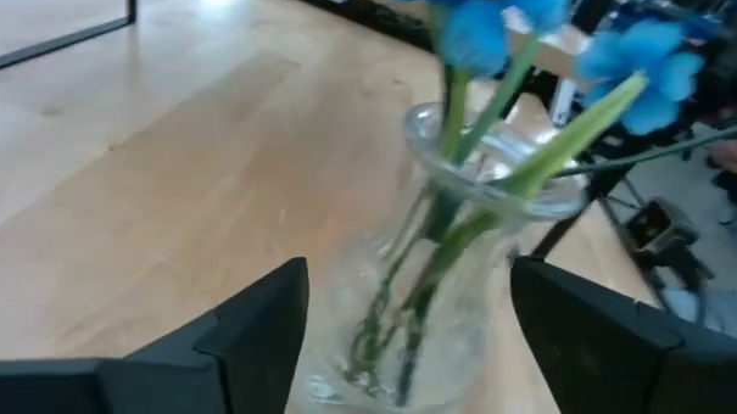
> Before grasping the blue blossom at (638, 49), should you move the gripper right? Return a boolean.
True
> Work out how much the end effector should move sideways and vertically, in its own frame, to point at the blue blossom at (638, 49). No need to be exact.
Right 7 cm and up 6 cm
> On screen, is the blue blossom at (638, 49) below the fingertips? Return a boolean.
False
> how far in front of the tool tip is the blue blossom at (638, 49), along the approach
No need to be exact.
4 cm
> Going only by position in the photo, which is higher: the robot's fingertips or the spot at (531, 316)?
The robot's fingertips
